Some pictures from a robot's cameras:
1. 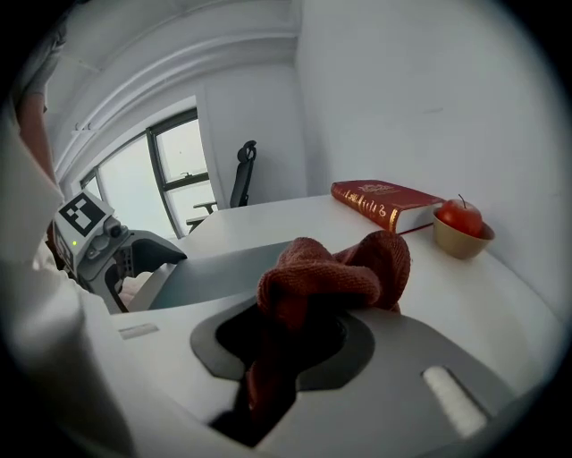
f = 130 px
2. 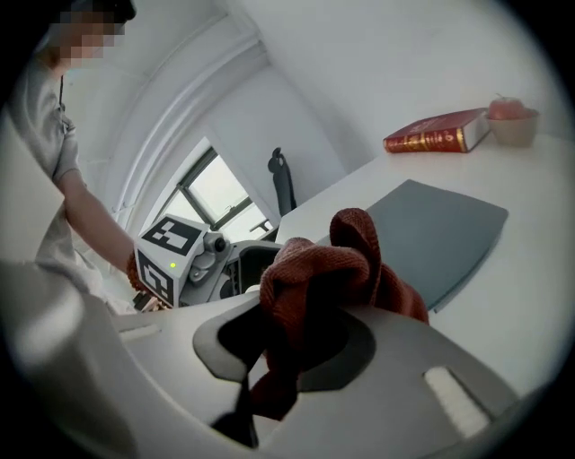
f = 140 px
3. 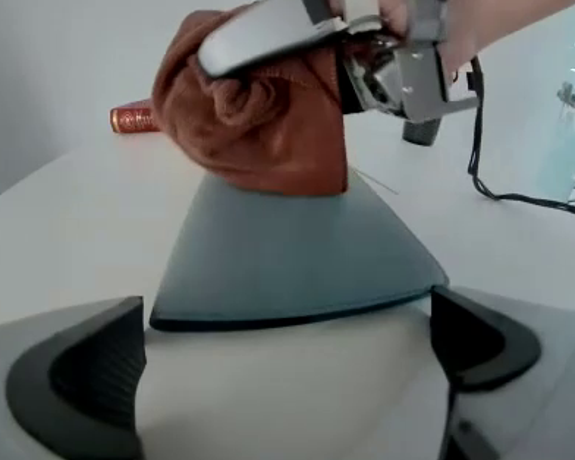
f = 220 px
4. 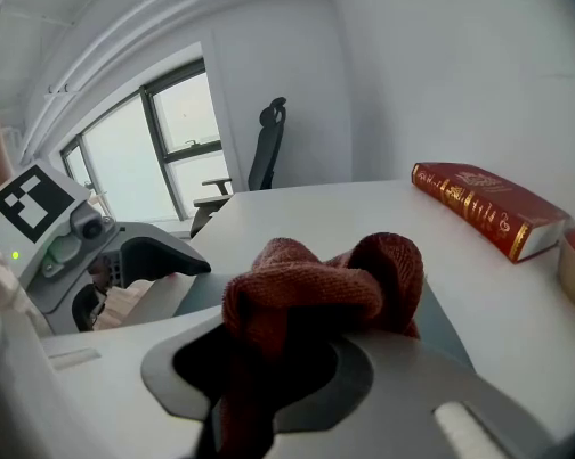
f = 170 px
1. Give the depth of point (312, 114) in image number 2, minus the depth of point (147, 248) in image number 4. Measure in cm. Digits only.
100.7
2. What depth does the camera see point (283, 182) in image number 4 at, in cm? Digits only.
148.4
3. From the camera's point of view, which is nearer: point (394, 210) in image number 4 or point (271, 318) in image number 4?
point (271, 318) in image number 4
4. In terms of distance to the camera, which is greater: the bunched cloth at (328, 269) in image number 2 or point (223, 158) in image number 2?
point (223, 158) in image number 2
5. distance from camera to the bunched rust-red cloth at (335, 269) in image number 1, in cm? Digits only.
6.7
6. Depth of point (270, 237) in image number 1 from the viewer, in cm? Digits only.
26.5
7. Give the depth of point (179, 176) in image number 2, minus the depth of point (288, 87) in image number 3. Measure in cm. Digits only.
152.5
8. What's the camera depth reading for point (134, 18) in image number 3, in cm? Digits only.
32.7
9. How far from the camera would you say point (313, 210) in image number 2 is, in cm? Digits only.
38.3
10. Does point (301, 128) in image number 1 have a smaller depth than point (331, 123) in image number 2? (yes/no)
no
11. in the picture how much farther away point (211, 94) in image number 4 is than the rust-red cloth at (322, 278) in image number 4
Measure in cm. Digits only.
102.9
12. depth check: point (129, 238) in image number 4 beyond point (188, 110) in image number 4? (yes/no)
no
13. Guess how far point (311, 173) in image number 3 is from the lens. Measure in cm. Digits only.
16.0
